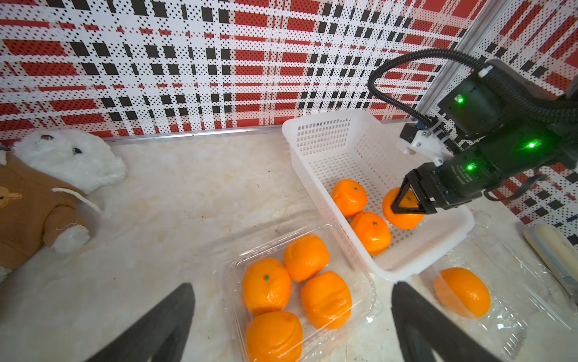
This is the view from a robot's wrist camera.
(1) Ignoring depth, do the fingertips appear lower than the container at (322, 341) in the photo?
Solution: no
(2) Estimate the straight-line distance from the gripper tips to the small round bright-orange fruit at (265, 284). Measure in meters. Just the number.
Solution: 0.212
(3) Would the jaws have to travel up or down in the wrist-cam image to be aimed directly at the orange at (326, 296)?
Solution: down
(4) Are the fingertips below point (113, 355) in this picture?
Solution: no
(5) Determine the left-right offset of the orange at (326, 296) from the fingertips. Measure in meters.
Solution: right: 0.049
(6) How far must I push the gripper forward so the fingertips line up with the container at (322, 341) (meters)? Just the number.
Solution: 0.107
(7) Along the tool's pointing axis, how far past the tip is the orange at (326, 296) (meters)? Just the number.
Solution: 0.128
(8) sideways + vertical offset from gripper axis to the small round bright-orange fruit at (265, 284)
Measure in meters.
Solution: left: 0.036 / down: 0.164
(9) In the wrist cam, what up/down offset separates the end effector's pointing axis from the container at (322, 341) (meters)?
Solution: down: 0.254
